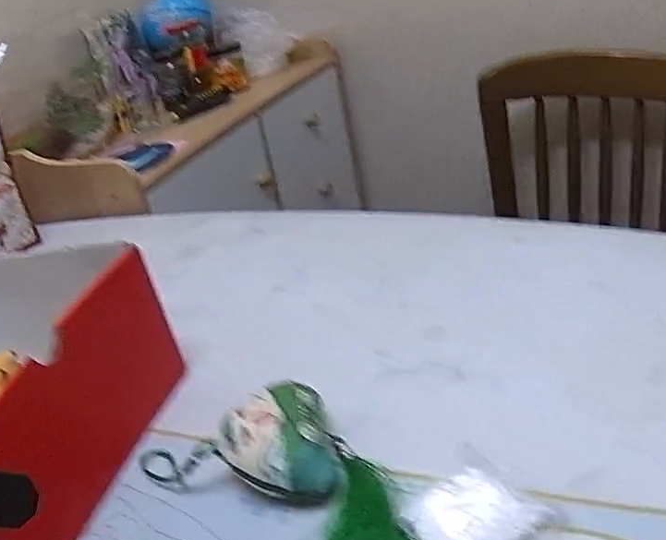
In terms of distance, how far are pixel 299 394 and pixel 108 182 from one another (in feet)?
1.75

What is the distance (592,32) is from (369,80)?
16.43 inches

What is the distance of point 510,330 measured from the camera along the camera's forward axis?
18.14 inches

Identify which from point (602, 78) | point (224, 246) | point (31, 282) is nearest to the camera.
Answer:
point (31, 282)

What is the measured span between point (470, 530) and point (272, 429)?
4.70 inches

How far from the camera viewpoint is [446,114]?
1.25 meters

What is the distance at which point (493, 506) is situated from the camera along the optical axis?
0.32m

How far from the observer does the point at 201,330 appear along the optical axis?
1.797 feet

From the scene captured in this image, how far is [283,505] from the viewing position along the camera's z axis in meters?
0.37

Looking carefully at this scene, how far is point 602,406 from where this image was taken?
378 mm

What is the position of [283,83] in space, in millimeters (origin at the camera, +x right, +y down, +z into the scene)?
(-89, -314, 1134)

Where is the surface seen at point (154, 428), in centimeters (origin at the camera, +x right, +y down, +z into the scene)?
(-12.3, 10.3, 45.2)

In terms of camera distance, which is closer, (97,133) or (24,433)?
(24,433)

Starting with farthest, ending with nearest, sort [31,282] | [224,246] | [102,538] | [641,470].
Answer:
[224,246] → [31,282] → [102,538] → [641,470]

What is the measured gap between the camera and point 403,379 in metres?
0.44

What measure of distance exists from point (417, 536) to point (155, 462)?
186 millimetres

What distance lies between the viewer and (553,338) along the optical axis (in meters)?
0.45

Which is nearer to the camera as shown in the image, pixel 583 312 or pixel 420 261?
pixel 583 312

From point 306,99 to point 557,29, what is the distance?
43.8 cm

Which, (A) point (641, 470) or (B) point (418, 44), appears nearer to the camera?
(A) point (641, 470)

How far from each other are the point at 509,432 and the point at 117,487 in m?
0.24

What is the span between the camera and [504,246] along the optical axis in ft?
1.84

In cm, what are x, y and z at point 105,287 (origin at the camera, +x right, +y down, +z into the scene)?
(-14.3, 0.6, 42.1)
